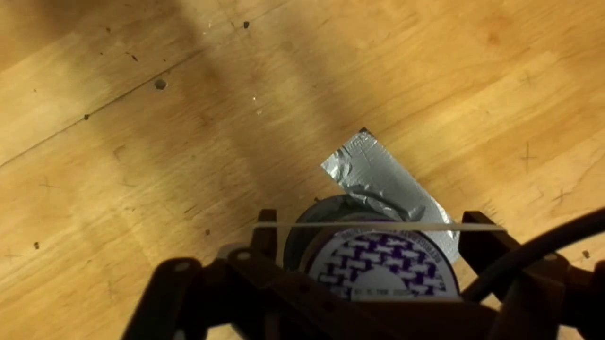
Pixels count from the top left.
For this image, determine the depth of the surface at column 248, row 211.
Approx. 28.5 centimeters.
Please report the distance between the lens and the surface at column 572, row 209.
Approx. 27.6 centimeters.
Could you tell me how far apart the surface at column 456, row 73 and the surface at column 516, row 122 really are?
Approx. 6.3 centimeters.
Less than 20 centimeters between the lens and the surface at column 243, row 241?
No.
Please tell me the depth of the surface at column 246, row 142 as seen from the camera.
Approx. 29.1 centimeters.
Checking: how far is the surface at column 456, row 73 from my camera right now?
Approx. 29.0 centimeters.
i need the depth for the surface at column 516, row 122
Approx. 28.4 centimeters.
